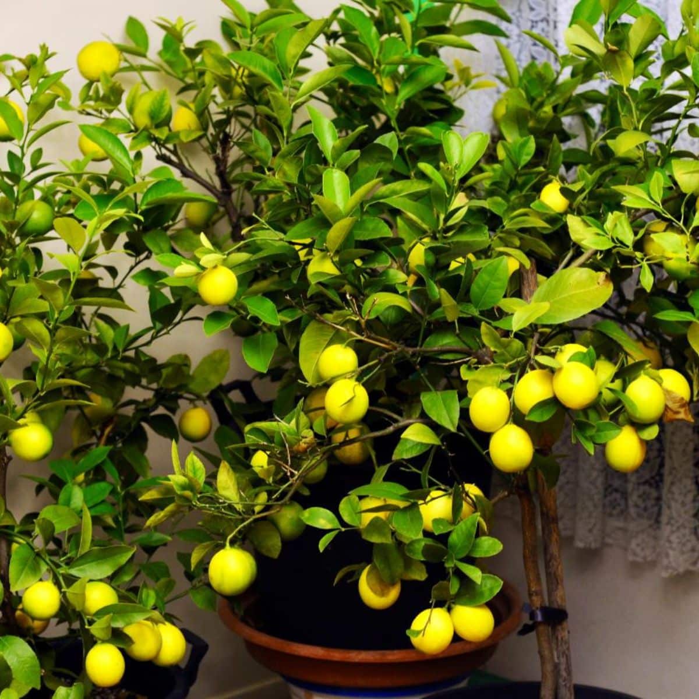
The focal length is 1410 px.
<question>larger object among the pot rim at pixel column 373, row 653 and the green leaf at pixel column 572, row 294? Use a full sentence.</question>
<answer>Physically, out of the green leaf at pixel column 572, row 294 and the pot rim at pixel column 373, row 653, the larger is the pot rim.</answer>
<question>gripper aperture needed for the green leaf at pixel column 572, row 294? Use a full sentence.</question>
<answer>In reality, the green leaf at pixel column 572, row 294 is 0.06 m wide.</answer>
<question>Between the pot rim at pixel column 373, row 653 and the green leaf at pixel column 572, row 294, which is nearer the lens? Use a full sentence.</question>
<answer>The nearer to the camera, of the green leaf at pixel column 572, row 294 and the pot rim at pixel column 373, row 653, is the green leaf.</answer>
<question>I'm wondering whether the yellow lemon at pixel column 511, row 448 is less wide than 0.1 m. Reply YES or NO.</question>
<answer>YES.</answer>
<question>depth check: the yellow lemon at pixel column 511, row 448 vs the terracotta pot at pixel column 374, row 660, which is farther
Use a full sentence.</question>
<answer>Looking at the yellow lemon at pixel column 511, row 448 and the terracotta pot at pixel column 374, row 660, the one further back is the terracotta pot.</answer>
